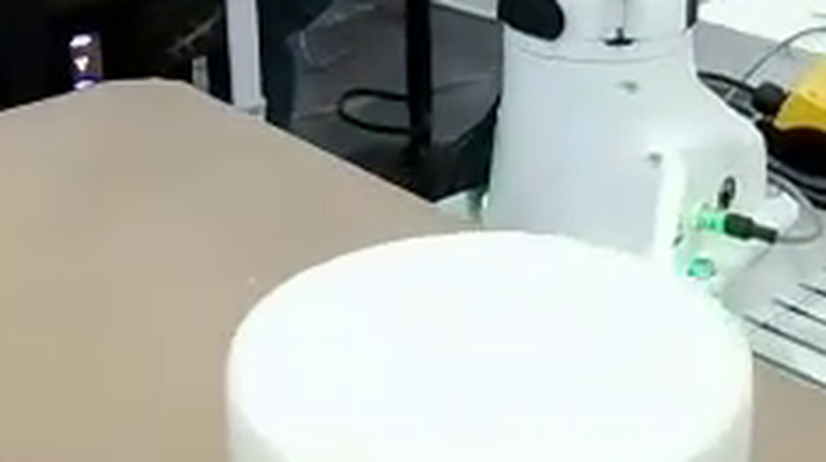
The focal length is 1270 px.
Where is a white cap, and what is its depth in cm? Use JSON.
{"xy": [488, 428], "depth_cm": 11.2}
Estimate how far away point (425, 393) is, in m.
0.117
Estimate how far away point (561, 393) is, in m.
0.117
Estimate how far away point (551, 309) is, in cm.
13.1
